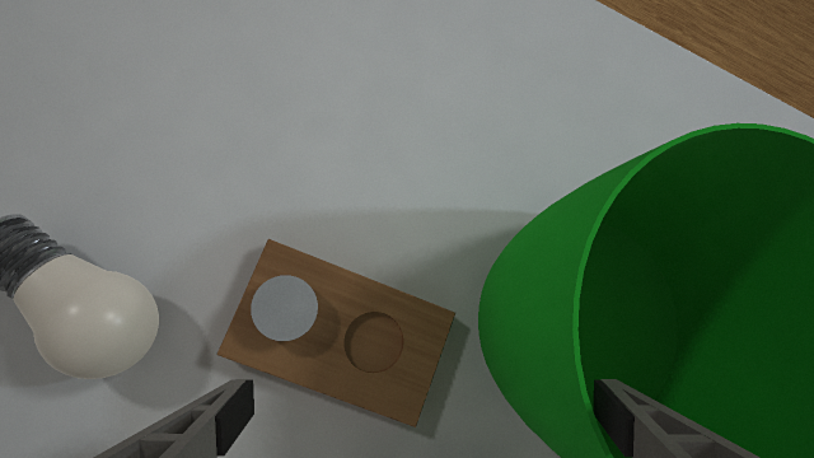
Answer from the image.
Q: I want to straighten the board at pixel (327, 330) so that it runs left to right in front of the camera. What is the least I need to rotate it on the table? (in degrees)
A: 21 degrees
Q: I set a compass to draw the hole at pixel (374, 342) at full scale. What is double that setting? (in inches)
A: 1.1 inches
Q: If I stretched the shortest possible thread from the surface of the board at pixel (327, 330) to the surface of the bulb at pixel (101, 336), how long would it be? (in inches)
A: 1.0 inches
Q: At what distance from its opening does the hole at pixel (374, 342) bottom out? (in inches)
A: 0.2 inches
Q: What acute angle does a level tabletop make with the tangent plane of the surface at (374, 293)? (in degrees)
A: 0 degrees
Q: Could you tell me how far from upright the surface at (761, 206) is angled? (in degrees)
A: 2 degrees
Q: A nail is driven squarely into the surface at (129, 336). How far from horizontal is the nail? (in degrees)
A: 39 degrees
